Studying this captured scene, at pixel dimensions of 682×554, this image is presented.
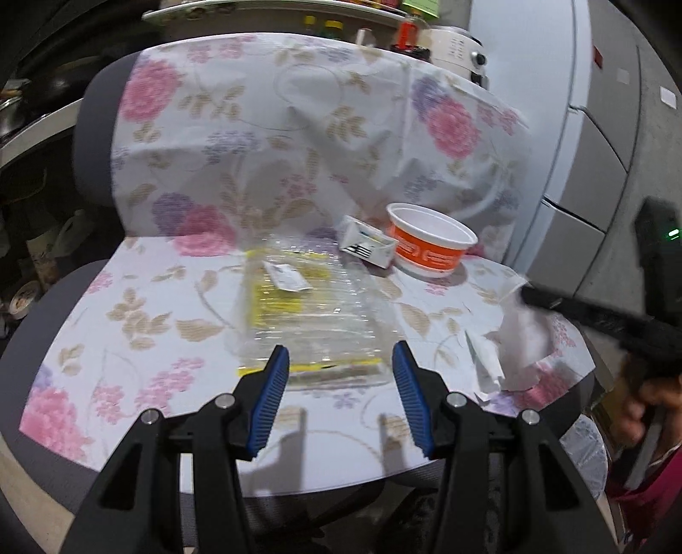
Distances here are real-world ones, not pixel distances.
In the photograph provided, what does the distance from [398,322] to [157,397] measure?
0.244 m

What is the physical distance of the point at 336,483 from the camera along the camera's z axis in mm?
137

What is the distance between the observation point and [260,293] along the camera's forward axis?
0.835 feet

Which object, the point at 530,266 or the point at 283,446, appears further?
the point at 530,266

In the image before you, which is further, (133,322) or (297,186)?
(297,186)

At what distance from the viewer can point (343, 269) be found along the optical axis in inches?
13.44

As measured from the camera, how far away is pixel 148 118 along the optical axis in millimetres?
239

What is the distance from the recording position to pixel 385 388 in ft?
0.655

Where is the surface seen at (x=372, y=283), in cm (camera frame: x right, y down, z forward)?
(4.1, -0.5, 32.8)

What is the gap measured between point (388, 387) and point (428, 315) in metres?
0.126

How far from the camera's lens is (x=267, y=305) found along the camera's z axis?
24.2cm

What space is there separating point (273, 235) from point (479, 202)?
376mm

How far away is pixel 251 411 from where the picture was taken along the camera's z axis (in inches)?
2.91

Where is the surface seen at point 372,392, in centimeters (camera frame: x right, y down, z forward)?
(2.6, 8.2, 19.5)

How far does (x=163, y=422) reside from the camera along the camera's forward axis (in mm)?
62

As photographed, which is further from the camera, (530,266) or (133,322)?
(530,266)

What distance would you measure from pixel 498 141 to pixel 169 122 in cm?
55.5
